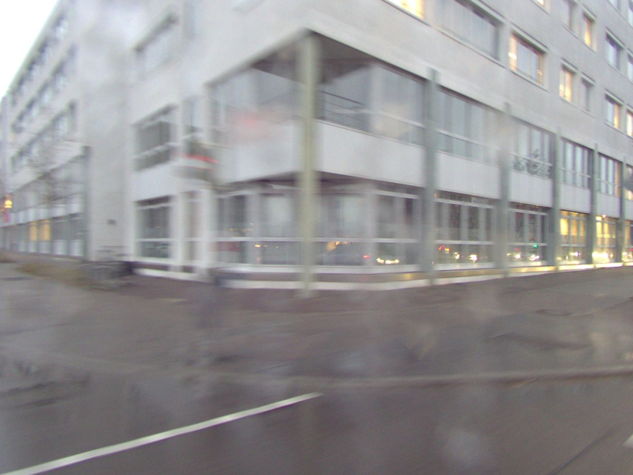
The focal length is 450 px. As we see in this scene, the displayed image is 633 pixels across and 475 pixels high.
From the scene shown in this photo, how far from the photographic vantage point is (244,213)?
50.2ft

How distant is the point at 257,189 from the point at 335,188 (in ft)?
7.96

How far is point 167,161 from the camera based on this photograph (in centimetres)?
1852

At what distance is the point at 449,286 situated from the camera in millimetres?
14794

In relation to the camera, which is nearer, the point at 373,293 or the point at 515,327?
the point at 515,327

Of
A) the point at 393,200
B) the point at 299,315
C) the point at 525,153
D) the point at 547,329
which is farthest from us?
the point at 525,153

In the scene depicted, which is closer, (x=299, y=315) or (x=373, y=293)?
(x=299, y=315)

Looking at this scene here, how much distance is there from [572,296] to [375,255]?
18.0 feet

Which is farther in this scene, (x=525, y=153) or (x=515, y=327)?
(x=525, y=153)

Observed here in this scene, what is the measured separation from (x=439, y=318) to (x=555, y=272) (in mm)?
14414

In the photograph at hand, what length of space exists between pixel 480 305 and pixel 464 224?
7.09 meters

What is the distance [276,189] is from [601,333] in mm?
9141

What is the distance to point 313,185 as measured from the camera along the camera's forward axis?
14.4 meters

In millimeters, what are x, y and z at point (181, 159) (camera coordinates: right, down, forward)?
(-5218, -2904, 17299)

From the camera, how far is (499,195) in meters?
18.9

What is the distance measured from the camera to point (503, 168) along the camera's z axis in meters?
19.2

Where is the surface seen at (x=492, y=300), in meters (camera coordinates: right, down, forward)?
(4.54, 1.58, 11.95)

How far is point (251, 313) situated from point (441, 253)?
903cm

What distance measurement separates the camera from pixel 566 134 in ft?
77.1

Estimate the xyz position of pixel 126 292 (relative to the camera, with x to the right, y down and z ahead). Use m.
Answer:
(-5.34, 1.48, 12.50)

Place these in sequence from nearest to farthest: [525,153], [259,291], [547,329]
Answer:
[547,329], [259,291], [525,153]

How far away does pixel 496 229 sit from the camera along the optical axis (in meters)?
19.2

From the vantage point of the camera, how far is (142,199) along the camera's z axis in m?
21.1
